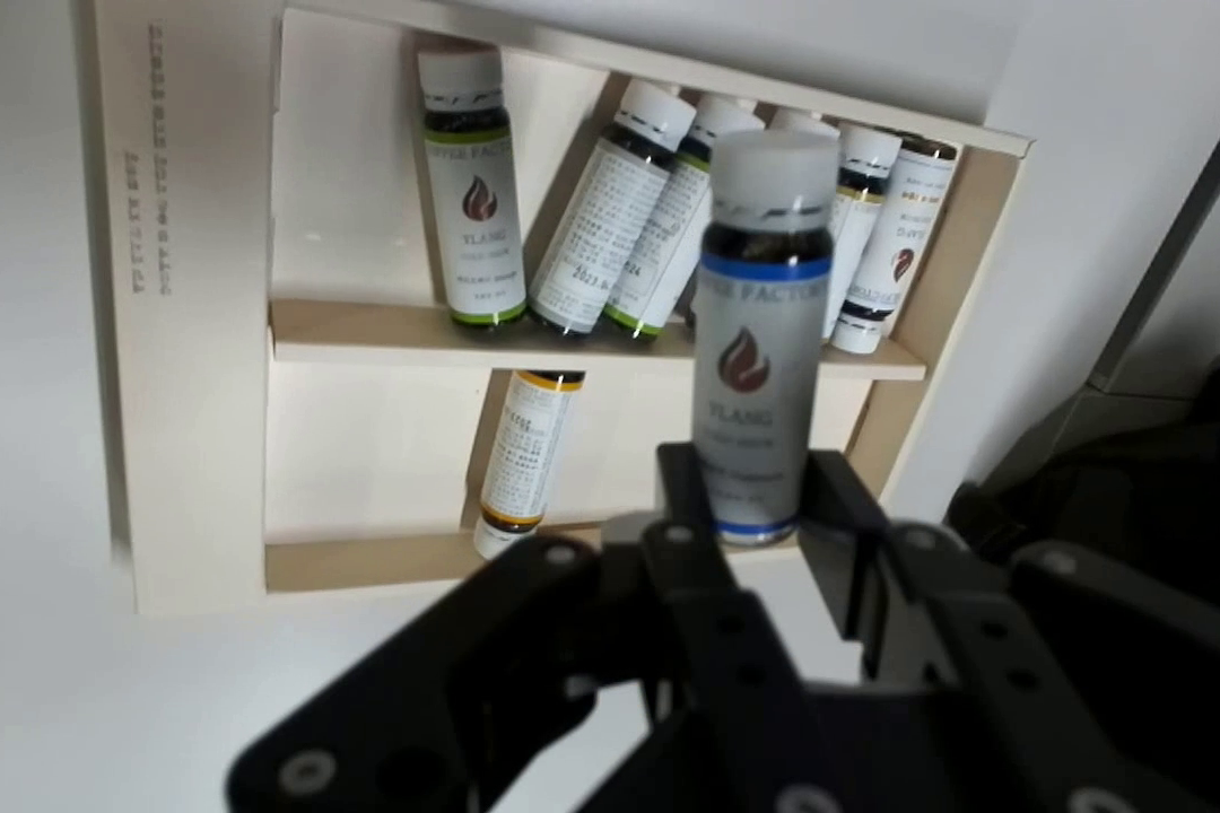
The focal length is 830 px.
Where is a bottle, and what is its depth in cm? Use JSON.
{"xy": [757, 328], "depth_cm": 14.5}
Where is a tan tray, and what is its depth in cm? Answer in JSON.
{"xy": [195, 339], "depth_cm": 21.7}
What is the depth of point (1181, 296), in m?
0.413
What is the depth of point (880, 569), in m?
0.124
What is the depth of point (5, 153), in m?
0.205
